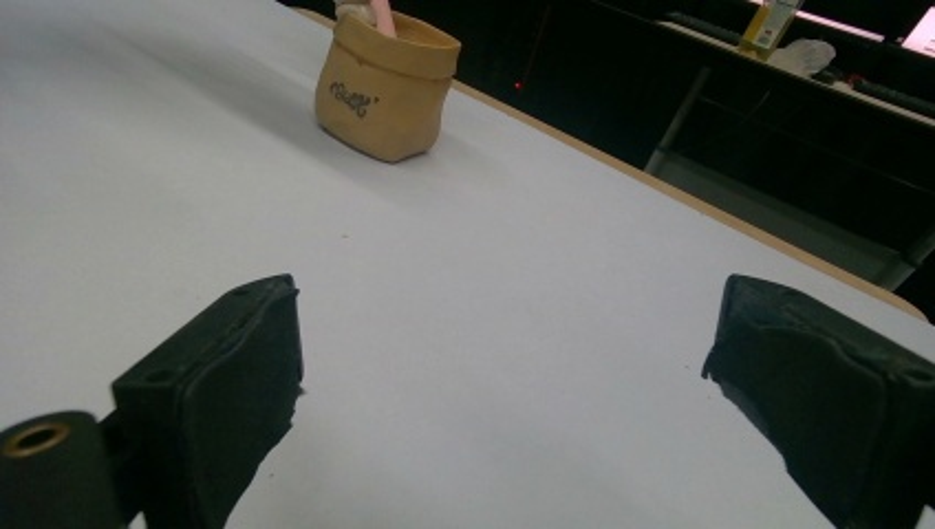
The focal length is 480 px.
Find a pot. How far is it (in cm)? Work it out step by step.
Pixel: (384, 87)
Endpoints: (325, 66), (443, 102)
Size in the image = √((443 - 325)² + (102 - 66)²) = 123 px
Actual size ≈ 7.7 cm
Distance from the camera = focal length × actual size / size in the image = 480 × 7.7 / 123 = 30.0 cm
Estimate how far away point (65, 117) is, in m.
0.25
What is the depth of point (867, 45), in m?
1.22
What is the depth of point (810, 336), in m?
0.07
